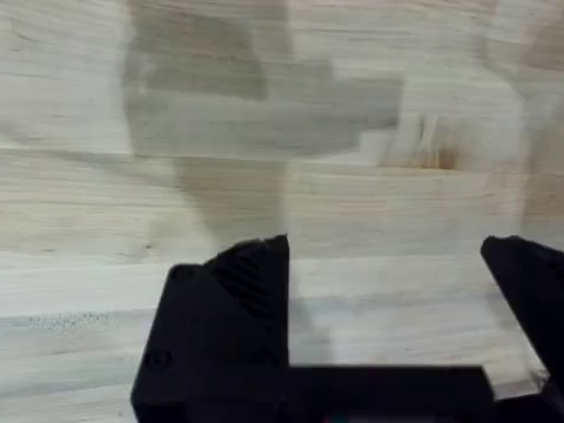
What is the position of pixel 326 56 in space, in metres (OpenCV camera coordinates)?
(0.030, -0.105, 0.291)

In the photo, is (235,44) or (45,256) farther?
(45,256)

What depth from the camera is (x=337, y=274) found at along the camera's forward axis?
399 millimetres

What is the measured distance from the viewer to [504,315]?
0.504 metres

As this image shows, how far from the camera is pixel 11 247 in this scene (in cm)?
30.3

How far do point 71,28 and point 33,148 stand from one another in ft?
0.259

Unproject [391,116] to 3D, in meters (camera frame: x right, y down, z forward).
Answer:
(0.084, -0.072, 0.328)

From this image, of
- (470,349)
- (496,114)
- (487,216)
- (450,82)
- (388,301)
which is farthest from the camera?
(470,349)

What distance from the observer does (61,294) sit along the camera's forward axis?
13.08 inches

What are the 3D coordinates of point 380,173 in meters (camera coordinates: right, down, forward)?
(0.081, -0.031, 0.352)

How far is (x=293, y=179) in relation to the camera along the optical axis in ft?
1.093

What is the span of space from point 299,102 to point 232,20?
0.070 meters

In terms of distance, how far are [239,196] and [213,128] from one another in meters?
0.058

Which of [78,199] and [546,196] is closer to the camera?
[78,199]

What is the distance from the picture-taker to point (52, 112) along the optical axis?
265 millimetres

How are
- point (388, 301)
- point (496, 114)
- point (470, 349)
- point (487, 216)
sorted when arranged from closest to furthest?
point (496, 114) < point (487, 216) < point (388, 301) < point (470, 349)

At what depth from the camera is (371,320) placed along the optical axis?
44.6 cm

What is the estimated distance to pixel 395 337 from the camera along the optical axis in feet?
1.549

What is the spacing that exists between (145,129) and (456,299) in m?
0.366

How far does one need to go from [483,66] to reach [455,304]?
26.1 centimetres

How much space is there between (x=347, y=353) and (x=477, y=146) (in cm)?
25.1

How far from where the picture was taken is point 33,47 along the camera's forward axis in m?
0.246
